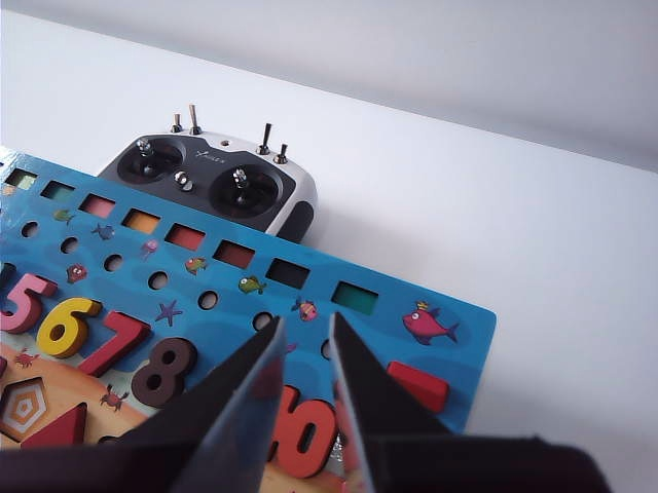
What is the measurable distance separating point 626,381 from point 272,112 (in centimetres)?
39.0

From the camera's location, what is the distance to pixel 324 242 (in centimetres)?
37.4

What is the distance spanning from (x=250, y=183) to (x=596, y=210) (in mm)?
284

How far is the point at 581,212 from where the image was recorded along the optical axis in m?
0.388

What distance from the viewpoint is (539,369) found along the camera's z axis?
298 millimetres

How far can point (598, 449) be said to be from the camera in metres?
0.265

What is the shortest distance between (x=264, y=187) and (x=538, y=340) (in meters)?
0.211

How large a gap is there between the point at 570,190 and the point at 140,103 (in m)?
0.435

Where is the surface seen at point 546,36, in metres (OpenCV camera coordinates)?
(0.186, -0.184, 0.414)

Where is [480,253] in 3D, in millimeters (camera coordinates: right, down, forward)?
(113, 6, 363)

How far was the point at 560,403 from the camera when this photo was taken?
0.283 meters

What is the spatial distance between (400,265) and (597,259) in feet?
0.485

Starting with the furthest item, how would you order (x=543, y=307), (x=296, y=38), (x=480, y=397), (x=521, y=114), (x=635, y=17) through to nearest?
1. (x=296, y=38)
2. (x=521, y=114)
3. (x=635, y=17)
4. (x=543, y=307)
5. (x=480, y=397)

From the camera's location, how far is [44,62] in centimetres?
56.5

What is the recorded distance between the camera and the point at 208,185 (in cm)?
31.5

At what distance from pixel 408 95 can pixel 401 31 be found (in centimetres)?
6.9

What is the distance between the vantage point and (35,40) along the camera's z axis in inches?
23.74

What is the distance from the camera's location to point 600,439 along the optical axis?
269 mm

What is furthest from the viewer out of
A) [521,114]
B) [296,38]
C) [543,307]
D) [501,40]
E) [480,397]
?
[296,38]

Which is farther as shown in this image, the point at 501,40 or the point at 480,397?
the point at 501,40

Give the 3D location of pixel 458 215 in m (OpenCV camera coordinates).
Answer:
(0.103, -0.025, 0.390)

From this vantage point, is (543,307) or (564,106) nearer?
(543,307)

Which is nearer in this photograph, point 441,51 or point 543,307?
point 543,307
